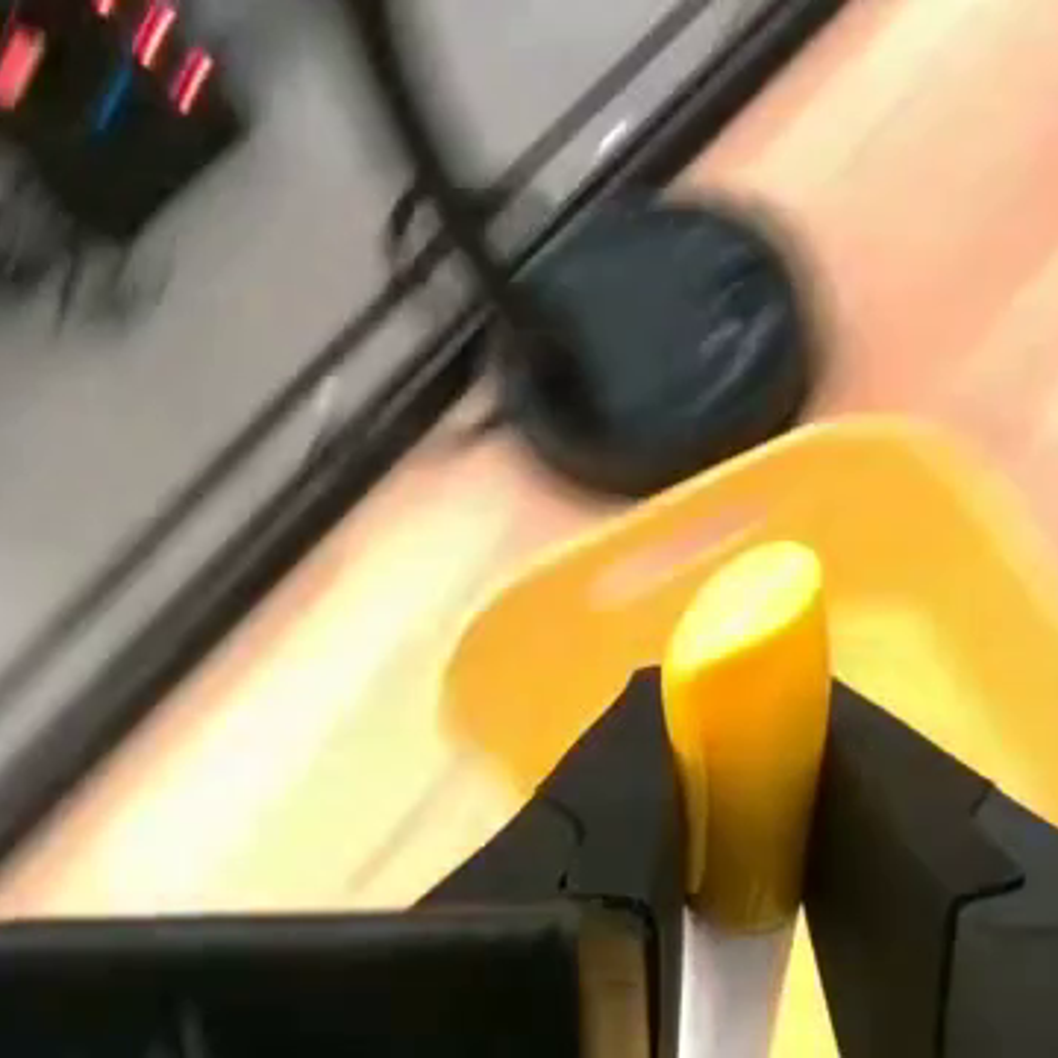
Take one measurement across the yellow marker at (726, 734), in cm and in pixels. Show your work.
Actual size ≈ 1.4 cm
Edge pixels: (671, 734), (824, 734)
Size in the image = 824 - 671 = 153 px
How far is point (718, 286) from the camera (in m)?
0.337
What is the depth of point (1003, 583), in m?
0.227
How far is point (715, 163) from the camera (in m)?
0.415
